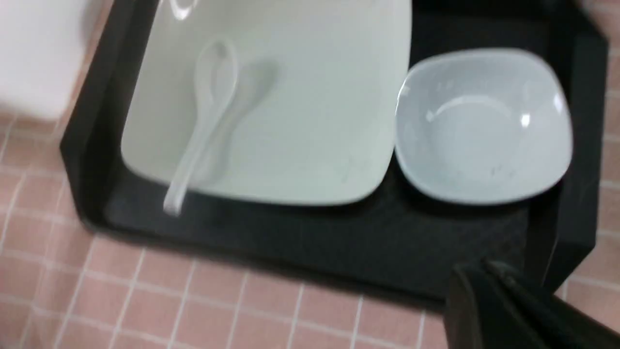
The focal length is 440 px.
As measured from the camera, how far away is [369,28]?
396mm

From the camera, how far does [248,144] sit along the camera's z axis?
15.34 inches

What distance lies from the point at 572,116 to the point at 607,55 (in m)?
0.059

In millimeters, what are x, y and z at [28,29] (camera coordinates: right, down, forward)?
(-236, -125, 357)

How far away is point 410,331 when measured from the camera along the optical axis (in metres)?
0.340

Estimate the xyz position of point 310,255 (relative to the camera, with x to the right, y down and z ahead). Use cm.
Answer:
(-0.7, 6.0, 36.3)

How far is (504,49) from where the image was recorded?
0.384 metres

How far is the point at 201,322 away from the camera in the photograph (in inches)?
14.35

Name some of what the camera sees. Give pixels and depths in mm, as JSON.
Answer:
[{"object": "dish", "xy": [484, 126], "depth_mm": 363}]

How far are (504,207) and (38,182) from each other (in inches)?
16.26

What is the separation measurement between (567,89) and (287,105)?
22.8cm

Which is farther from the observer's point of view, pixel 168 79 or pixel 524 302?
pixel 168 79

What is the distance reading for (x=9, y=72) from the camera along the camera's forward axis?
355mm

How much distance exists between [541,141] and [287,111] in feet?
0.685

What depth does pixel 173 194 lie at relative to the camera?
0.362 meters

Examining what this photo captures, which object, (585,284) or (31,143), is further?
(31,143)

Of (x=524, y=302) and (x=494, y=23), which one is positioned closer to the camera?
(x=524, y=302)

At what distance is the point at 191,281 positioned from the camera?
37.4 centimetres
